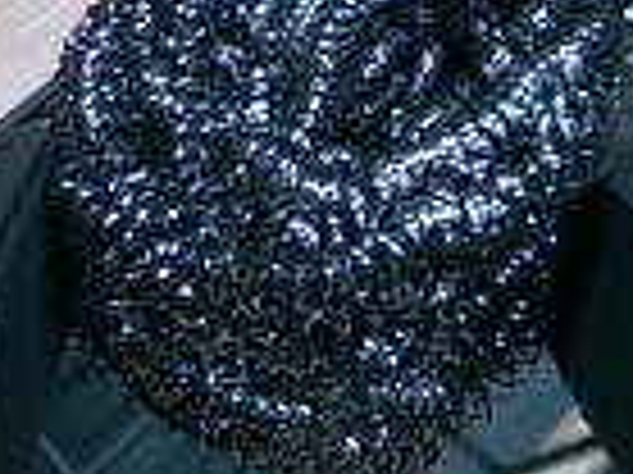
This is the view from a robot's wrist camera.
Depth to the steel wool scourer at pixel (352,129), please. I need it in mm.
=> 87 millimetres, roughly.
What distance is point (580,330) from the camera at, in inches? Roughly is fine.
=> Its depth is about 4 inches.
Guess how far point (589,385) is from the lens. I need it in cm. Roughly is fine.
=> That's 9 centimetres.
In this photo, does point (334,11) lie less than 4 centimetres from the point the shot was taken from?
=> Nope
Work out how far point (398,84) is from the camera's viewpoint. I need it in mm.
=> Approximately 86 millimetres.
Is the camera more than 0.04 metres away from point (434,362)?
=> Yep
